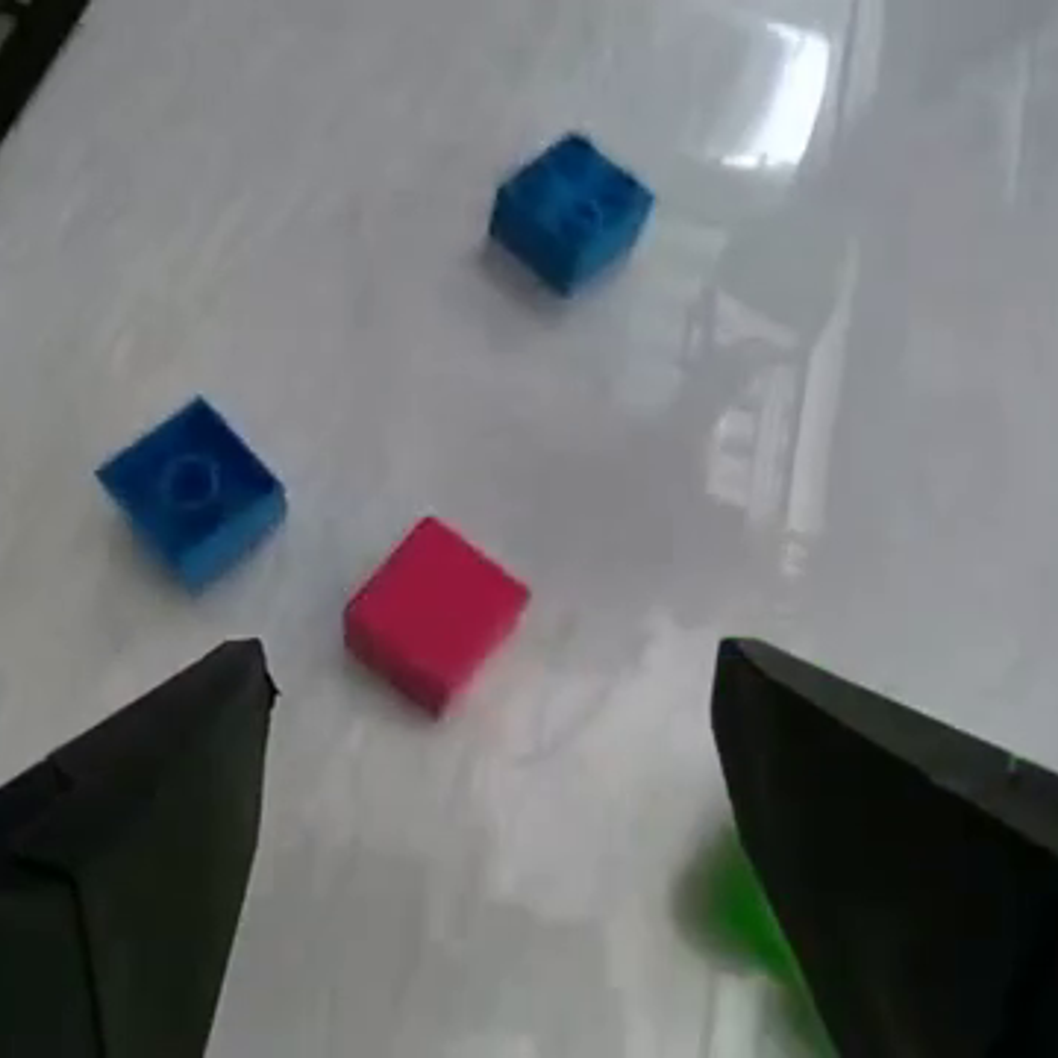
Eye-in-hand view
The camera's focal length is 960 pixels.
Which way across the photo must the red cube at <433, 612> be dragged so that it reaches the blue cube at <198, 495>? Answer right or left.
Left.
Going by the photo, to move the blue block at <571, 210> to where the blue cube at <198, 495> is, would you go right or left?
Left.
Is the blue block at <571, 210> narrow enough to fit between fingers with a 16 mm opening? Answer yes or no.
No.
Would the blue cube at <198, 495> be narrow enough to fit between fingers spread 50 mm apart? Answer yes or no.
Yes.
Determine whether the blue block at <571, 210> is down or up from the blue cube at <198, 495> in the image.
Up.
